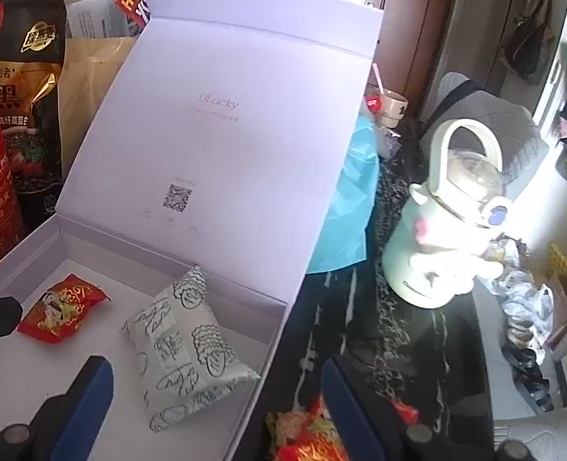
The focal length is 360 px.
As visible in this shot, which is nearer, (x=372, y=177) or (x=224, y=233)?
(x=224, y=233)

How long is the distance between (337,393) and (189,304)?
15.1 cm

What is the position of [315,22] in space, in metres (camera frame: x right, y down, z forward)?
(0.035, -0.179, 0.276)

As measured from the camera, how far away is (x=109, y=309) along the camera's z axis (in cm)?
27.8

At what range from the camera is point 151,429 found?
0.694 feet

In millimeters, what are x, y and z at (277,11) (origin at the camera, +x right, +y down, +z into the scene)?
(4, -191, 276)

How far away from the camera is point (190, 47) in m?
0.304

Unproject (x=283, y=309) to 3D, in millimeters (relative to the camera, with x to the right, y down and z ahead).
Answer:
(0, 58, 263)

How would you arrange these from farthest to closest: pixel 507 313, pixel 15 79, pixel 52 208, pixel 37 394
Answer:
pixel 507 313
pixel 52 208
pixel 15 79
pixel 37 394

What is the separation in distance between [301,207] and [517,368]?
1599 millimetres

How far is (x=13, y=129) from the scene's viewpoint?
0.913 ft

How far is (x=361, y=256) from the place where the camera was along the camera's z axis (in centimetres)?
41.1

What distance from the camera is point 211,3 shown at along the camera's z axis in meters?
0.283

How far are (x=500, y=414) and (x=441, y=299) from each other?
1.234 meters

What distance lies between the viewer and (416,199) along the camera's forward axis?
13.10 inches

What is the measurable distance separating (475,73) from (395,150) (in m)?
2.742

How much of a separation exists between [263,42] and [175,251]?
0.673 ft

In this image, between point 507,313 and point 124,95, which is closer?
point 124,95

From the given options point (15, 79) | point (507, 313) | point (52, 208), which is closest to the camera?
point (15, 79)

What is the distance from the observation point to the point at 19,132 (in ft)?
0.920

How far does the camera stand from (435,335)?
0.353 meters

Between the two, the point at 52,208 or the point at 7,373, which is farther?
the point at 52,208

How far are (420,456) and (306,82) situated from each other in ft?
0.942
